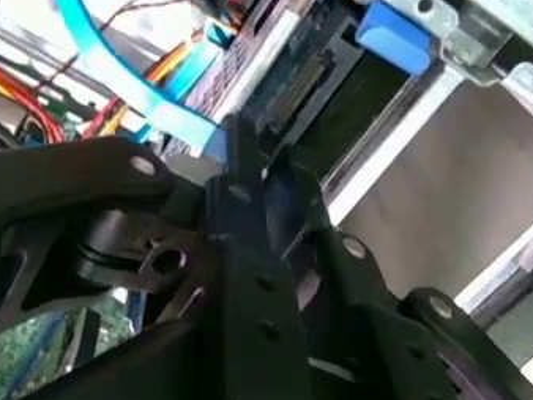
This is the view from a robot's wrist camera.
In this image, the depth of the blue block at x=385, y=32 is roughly 13 cm.
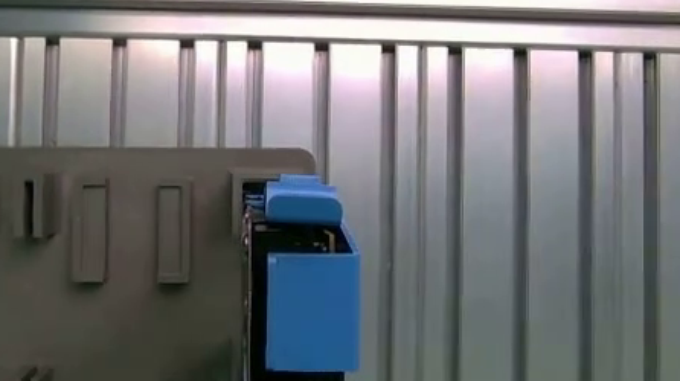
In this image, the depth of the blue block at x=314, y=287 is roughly 13 cm.
